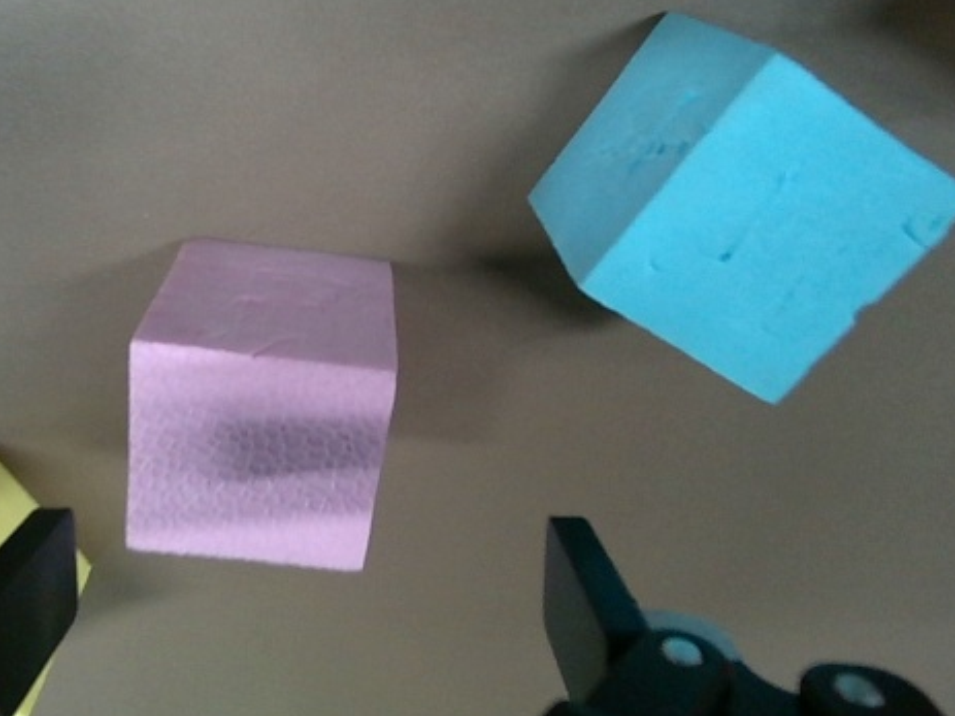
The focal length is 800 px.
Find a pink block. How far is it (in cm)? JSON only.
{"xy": [265, 347], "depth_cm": 18.0}
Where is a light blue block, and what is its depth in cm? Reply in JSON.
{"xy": [729, 205], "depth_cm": 16.6}
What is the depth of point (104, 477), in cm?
26.7
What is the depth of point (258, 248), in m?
0.233
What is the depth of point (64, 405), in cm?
25.5
